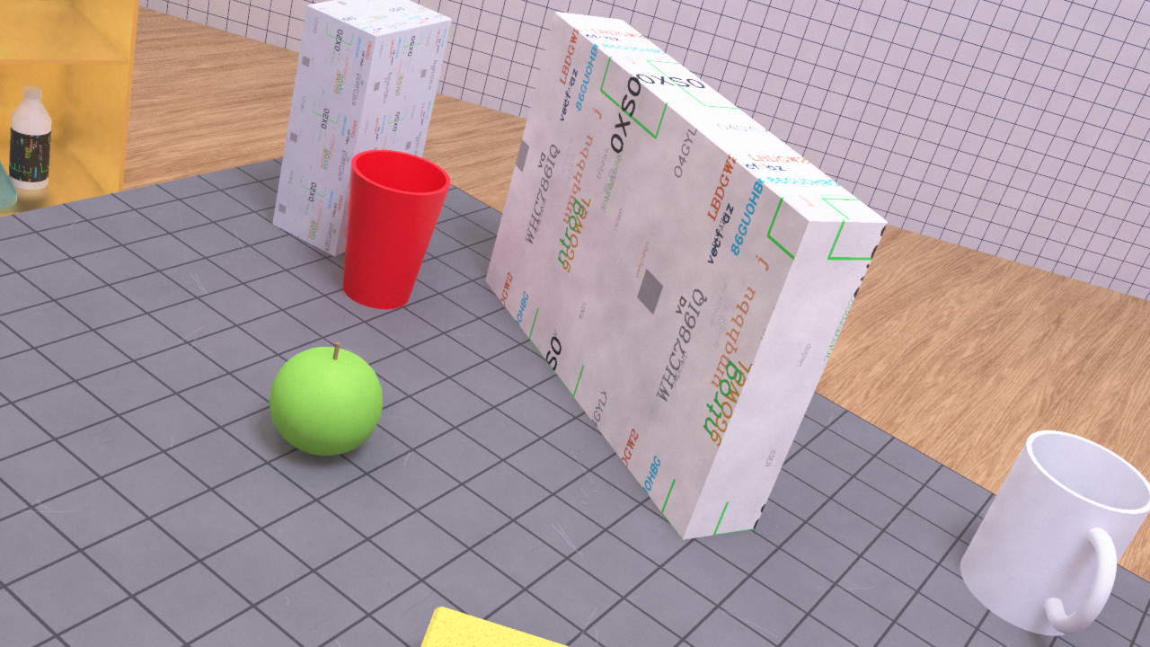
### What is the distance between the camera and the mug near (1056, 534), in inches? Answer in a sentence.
The distance from the camera to the mug near (1056, 534) is 26.8 inches.

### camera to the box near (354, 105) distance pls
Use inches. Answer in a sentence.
The box near (354, 105) has a depth from the camera of 32.4 inches.

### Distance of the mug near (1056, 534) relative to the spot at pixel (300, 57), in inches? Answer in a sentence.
Between the spot at pixel (300, 57) and the mug near (1056, 534), the distance is 22.6 inches.

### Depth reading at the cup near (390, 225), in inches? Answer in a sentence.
The estimated depth of the cup near (390, 225) from the camera is 31.1 inches.

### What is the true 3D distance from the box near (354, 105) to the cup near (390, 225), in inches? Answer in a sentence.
The segment joining the box near (354, 105) and the cup near (390, 225) has a length of 3.8 inches.

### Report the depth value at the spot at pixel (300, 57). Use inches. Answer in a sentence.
As far as I can tell, the spot at pixel (300, 57) is 32.7 inches from the camera.

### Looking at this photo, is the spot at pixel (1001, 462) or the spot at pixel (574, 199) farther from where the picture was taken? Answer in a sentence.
Comparing the spot at pixel (574, 199) and the spot at pixel (1001, 462), the more distant object is the spot at pixel (1001, 462).

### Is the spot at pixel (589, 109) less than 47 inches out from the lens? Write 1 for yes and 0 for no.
1

